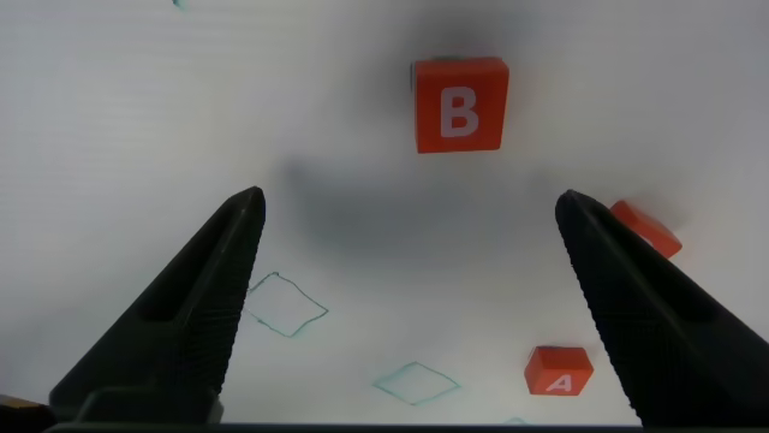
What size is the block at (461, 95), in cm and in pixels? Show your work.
Physical size: about 3.0 cm
Opposite edges: (460, 60), (464, 151)
Size in pixels = sqrt((464 - 460)^2 + (151 - 60)^2) = 91 px
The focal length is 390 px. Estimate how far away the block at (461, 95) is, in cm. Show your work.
Depth = focal length * physical size / size in pixels = 390 * 3.0 / 91 = 12.9 cm
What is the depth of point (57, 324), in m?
0.224
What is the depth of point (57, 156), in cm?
16.0
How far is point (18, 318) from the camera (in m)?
0.221
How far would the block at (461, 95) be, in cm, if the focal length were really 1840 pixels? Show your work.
Depth = focal length * physical size / size in pixels = 1840 * 3.0 / 91 = 60.7 cm
